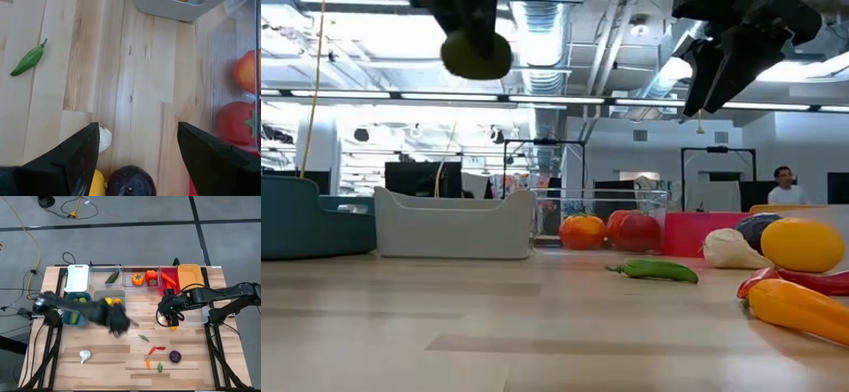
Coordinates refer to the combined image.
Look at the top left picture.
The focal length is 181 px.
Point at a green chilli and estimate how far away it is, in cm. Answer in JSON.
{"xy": [29, 57], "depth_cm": 24.7}
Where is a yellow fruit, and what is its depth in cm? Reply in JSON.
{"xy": [96, 185], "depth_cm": 22.3}
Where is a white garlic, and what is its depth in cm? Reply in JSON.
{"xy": [104, 137], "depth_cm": 23.3}
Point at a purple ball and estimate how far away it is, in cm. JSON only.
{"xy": [131, 182], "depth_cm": 22.4}
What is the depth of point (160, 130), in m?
0.293
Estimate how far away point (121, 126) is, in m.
0.278
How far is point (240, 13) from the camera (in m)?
0.361
